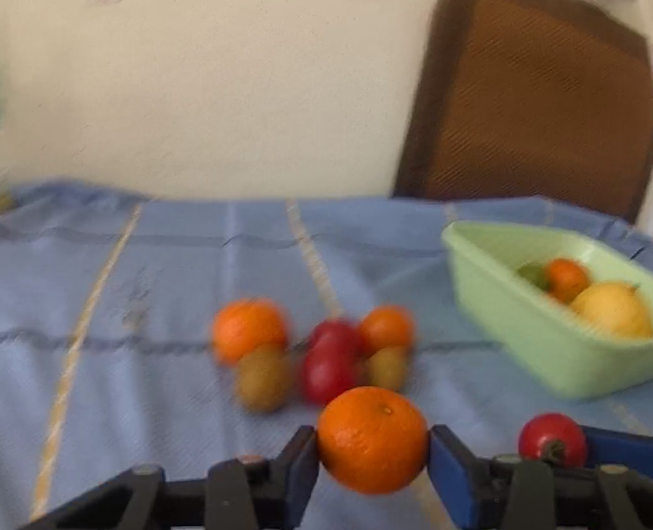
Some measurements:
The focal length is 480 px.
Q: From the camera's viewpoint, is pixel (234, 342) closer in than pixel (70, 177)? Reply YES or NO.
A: YES
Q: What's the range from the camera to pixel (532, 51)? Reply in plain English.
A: The z-distance from the camera to pixel (532, 51) is 46.6 centimeters.
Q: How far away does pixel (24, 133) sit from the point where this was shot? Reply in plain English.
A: In camera coordinates, pixel (24, 133) has a depth of 42.4 centimeters.
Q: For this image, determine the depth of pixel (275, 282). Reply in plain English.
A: Pixel (275, 282) has a depth from the camera of 35.0 centimeters.
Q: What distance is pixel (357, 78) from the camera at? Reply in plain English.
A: Pixel (357, 78) is at a depth of 47.9 centimeters.
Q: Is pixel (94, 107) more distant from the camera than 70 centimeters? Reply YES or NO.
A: NO
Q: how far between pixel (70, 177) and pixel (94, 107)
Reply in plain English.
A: Pixel (70, 177) and pixel (94, 107) are 7.9 centimeters apart.
